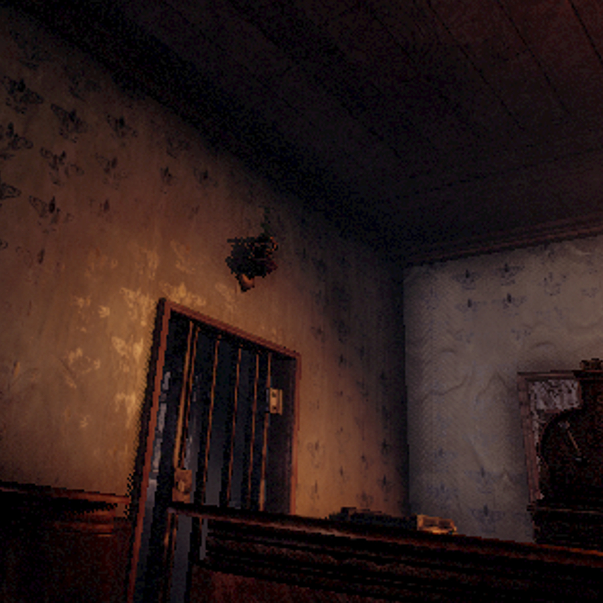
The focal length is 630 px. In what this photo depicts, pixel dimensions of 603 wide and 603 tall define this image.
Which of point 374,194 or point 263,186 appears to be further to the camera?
point 374,194

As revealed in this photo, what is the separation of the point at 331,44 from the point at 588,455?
300 centimetres

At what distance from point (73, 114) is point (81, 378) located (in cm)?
171

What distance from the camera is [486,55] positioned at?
4345 mm

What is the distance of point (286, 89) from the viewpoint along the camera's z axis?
4693mm

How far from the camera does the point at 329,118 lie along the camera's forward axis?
5072mm

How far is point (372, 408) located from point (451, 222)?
209 cm

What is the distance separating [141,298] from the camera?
4174 mm

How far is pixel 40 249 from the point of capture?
3.53 meters

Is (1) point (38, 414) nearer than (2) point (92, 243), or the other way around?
(1) point (38, 414)

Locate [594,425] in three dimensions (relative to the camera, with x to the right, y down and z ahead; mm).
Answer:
(956, 393, 2390)

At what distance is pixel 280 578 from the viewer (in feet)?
5.94

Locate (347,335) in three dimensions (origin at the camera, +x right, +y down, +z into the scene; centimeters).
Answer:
(41, 30, 640)

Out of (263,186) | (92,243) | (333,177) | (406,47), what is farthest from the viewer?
(333,177)

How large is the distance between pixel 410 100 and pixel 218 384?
422cm

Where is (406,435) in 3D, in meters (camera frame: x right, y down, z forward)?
(1.03, 1.35, 7.10)

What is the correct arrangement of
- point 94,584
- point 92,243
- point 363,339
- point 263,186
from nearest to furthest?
point 94,584, point 92,243, point 263,186, point 363,339

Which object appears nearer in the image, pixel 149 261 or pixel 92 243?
pixel 92 243

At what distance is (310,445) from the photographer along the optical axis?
561 cm

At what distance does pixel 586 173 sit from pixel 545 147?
62 cm

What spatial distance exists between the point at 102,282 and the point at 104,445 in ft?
3.25

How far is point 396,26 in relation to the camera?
4.05 meters

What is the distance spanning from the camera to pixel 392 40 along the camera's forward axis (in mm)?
4181
